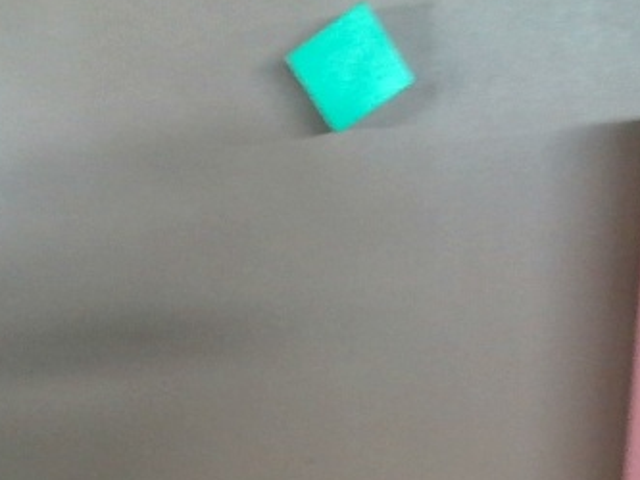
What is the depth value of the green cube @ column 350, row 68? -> Maybe 15.2in.
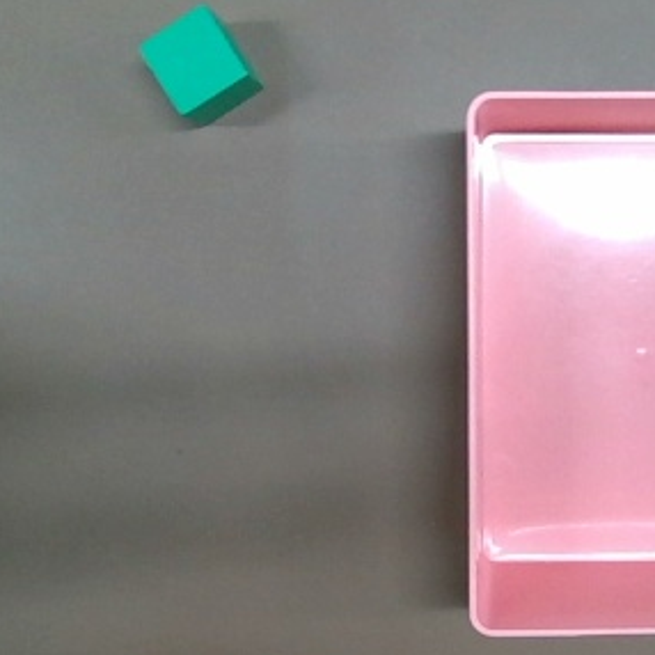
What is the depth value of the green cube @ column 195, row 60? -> Maybe 20.9in.
